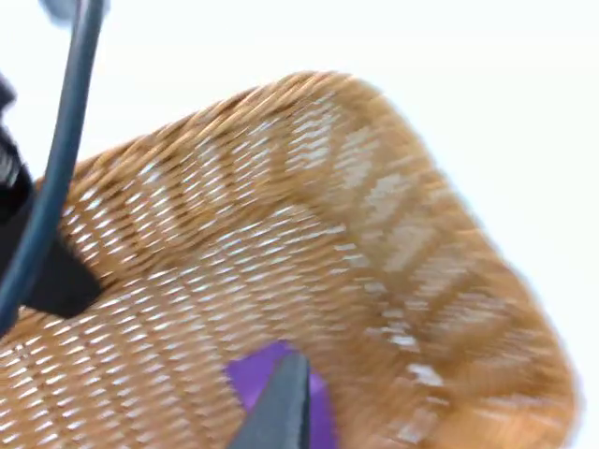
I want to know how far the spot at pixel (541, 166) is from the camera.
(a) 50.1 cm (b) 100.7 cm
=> (a) 50.1 cm
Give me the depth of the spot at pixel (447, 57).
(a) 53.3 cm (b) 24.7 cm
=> (a) 53.3 cm
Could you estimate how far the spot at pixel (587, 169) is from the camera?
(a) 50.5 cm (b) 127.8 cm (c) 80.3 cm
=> (a) 50.5 cm
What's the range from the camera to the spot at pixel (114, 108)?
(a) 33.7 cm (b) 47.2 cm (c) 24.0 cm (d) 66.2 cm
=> (b) 47.2 cm
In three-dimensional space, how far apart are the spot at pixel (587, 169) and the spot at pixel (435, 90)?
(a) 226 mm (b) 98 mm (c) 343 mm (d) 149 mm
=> (d) 149 mm
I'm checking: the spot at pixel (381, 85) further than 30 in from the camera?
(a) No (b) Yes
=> (a) No
